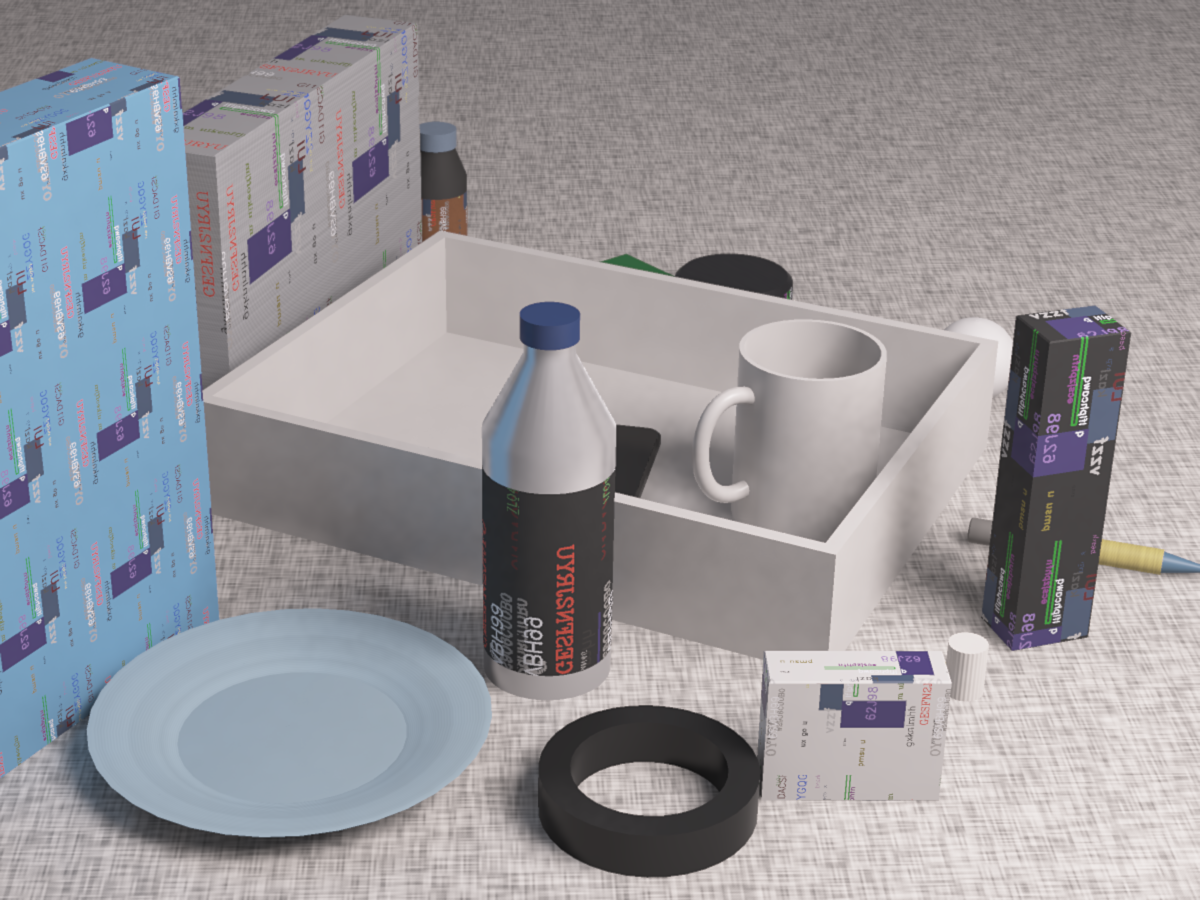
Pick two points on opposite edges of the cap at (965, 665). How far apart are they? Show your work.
Real size ≈ 3.5 cm
Edges: (962, 700), (969, 633)
Size in the image = √((969 - 962)² + (700 - 633)²) = 67 px
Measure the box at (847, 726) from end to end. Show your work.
Real size ≈ 9.0 cm
Edges: (759, 726), (946, 726)
Size in the image = 946 - 759 = 187 px
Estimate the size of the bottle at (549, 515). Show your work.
Real size ≈ 21.1 cm
Edges: (549, 302), (549, 699)
Size in the image = 699 - 302 = 397 px
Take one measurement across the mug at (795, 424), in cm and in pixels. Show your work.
Real size ≈ 10.5 cm
Edges: (709, 403), (878, 444)
Size in the image = √((878 - 709)² + (444 - 403)²) = 174 px
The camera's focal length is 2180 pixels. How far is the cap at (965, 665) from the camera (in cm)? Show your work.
Depth = focal length × real size / size in the image = 2180 × 3.5 / 67 = 113.9 cm
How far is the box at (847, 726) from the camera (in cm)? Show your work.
Depth = focal length × real size / size in the image = 2180 × 9.0 / 187 = 104.9 cm
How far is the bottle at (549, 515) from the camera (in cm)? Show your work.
Depth = focal length × real size / size in the image = 2180 × 21.1 / 397 = 115.9 cm
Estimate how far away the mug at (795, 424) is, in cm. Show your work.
Depth = focal length × real size / size in the image = 2180 × 10.5 / 174 = 131.6 cm
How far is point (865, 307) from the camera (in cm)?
160.2
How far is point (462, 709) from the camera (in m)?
1.106
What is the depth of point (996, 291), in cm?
163.3
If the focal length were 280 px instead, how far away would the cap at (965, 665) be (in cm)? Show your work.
Depth = focal length × real size / size in the image = 280 × 3.5 / 67 = 14.6 cm
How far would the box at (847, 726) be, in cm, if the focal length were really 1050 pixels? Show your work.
Depth = focal length × real size / size in the image = 1050 × 9.0 / 187 = 50.5 cm
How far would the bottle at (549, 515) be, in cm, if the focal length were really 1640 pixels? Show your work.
Depth = focal length × real size / size in the image = 1640 × 21.1 / 397 = 87.2 cm
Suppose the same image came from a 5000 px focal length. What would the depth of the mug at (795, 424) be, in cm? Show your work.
Depth = focal length × real size / size in the image = 5000 × 10.5 / 174 = 301.7 cm
